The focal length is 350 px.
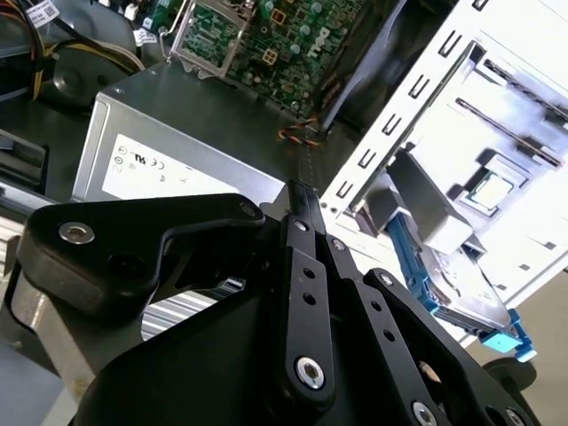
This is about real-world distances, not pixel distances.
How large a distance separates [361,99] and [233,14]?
164mm

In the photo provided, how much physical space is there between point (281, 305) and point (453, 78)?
25.4 cm

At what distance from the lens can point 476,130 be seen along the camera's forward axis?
1.157ft

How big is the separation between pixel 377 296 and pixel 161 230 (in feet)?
0.20

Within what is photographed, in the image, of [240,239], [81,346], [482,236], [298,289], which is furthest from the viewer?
[482,236]

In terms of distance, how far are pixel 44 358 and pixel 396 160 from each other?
349mm

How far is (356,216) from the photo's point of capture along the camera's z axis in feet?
1.00

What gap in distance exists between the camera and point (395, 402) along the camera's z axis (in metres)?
0.06

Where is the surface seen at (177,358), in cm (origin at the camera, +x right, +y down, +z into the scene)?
(-1.9, 2.6, 6.1)

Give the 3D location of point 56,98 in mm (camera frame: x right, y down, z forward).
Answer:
(-218, -109, 334)

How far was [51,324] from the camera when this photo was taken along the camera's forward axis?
65 mm

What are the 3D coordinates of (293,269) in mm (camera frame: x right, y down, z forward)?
(3, 14, 89)

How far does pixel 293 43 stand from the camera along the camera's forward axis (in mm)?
305

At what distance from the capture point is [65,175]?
263 mm

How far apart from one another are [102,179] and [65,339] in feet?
0.59

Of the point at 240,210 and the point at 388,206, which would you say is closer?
the point at 240,210

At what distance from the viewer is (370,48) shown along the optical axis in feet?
0.59

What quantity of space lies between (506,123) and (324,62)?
0.20 metres

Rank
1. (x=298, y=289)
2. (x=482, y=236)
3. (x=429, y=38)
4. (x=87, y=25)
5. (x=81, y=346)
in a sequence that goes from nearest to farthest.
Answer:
(x=81, y=346) → (x=298, y=289) → (x=429, y=38) → (x=87, y=25) → (x=482, y=236)

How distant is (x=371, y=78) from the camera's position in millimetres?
187

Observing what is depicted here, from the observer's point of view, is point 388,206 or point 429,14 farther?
point 388,206

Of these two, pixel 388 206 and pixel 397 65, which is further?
pixel 388 206

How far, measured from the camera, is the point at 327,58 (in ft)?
1.03
